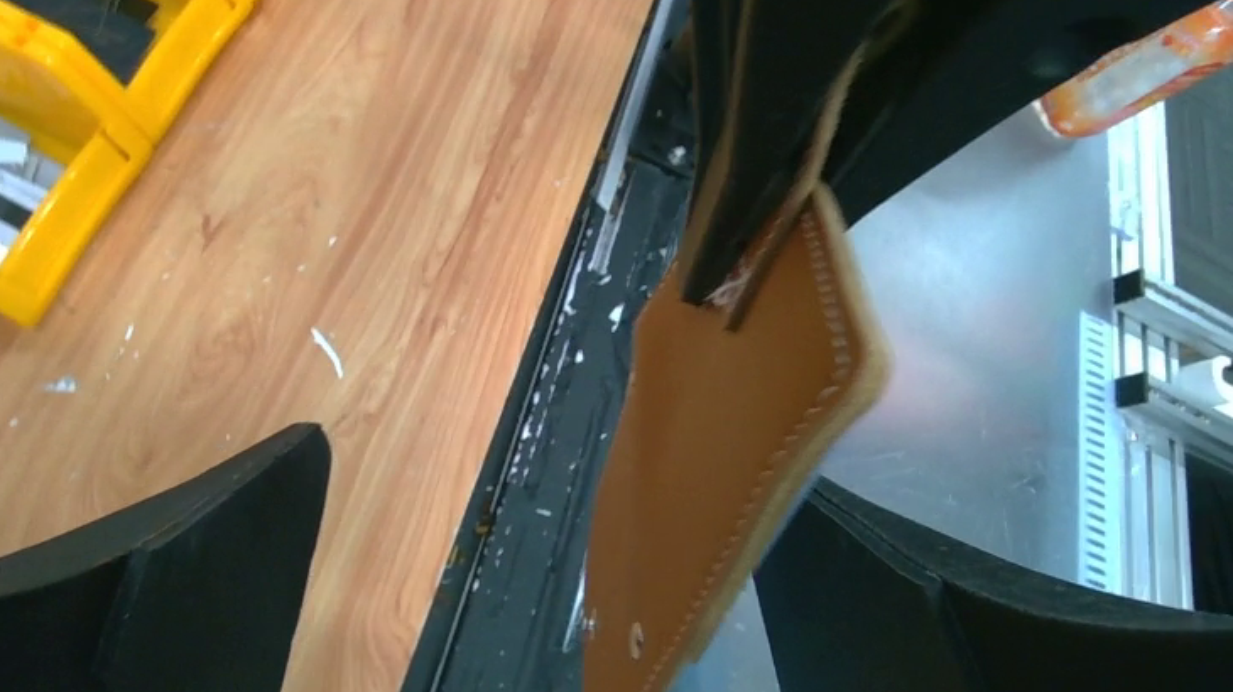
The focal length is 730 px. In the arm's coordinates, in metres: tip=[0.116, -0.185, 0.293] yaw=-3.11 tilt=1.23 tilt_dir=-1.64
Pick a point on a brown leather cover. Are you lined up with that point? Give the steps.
Brown leather cover: pixel (747, 395)
Going straight down, the gripper lands at: (381, 555)
Offset right in the picture ≈ 0.016 m
Offset up in the picture ≈ -0.003 m
Picture right, in the arm's axes = (cos(yaw), sin(yaw)) = (cos(-3.11), sin(-3.11)) = (-1.000, -0.032)
Picture up, in the arm's axes = (-sin(yaw), cos(yaw)) = (0.032, -1.000)
Move = offset right × picture right + offset up × picture up = 0.016 × (-1.000, -0.032) + (-0.003) × (0.032, -1.000) = (-0.016, 0.002) m
New position = tip + move = (0.116, -0.185) + (-0.016, 0.002) = (0.100, -0.183) m
Length of the move = √((-0.016)² + 0.002²) = 0.016 m
Lined up (within 0.02 m)? 0.016 < 0.02, so yes
